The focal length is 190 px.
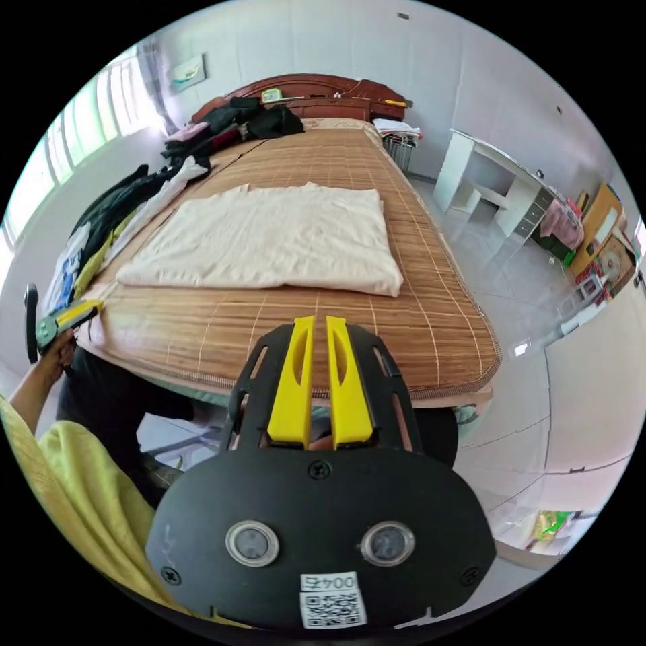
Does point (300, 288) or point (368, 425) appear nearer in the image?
point (368, 425)

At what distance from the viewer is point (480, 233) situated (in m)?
1.48

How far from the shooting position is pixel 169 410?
0.54 m

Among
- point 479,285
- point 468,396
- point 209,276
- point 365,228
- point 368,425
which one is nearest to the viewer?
point 368,425

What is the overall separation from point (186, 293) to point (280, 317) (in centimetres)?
19.4

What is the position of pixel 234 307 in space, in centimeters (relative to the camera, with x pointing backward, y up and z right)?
(-25.4, 3.1, -13.2)

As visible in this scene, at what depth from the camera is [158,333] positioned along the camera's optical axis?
228 millimetres

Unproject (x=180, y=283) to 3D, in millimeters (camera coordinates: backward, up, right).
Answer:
(-296, 88, -280)

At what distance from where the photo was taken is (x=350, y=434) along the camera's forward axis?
6.0 centimetres

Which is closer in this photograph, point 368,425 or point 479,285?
point 368,425

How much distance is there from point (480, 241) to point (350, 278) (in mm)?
2091

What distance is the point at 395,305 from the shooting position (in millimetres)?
259

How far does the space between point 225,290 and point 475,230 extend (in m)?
2.39

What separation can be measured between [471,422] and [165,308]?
579mm

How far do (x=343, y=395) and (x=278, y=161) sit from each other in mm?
1002

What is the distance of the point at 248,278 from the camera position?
28.9 centimetres

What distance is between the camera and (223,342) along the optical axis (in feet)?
0.73

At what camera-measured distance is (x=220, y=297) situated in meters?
0.27

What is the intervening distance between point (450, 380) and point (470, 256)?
1.71 meters

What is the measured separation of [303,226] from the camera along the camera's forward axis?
0.38m

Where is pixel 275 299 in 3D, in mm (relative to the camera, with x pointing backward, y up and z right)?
(-262, 42, -71)

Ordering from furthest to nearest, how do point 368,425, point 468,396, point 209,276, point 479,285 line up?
point 479,285
point 209,276
point 468,396
point 368,425
